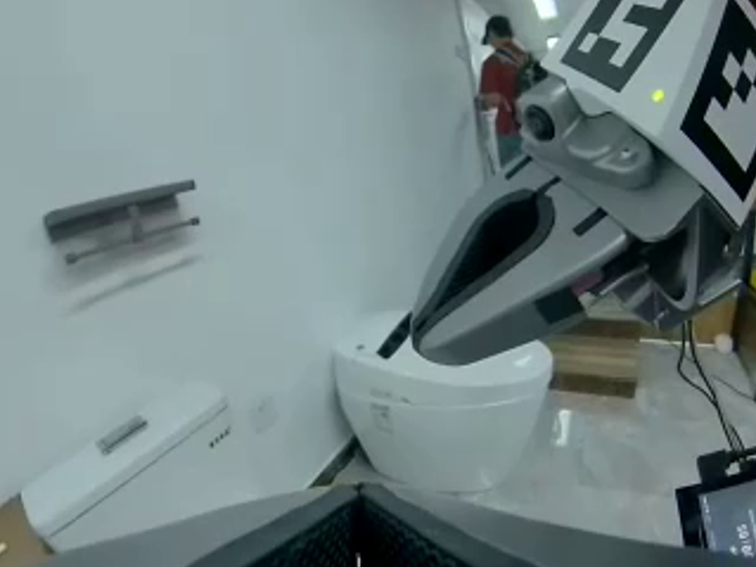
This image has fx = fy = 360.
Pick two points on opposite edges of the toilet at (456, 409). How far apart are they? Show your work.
True size ~ 61.2 cm
Edges: (337, 382), (531, 427)
Size in the image = sqrt((531 - 337)**2 + (427 - 382)**2) = 199 px
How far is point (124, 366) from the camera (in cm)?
67.1
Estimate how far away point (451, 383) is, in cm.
94.0
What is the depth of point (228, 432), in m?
0.599
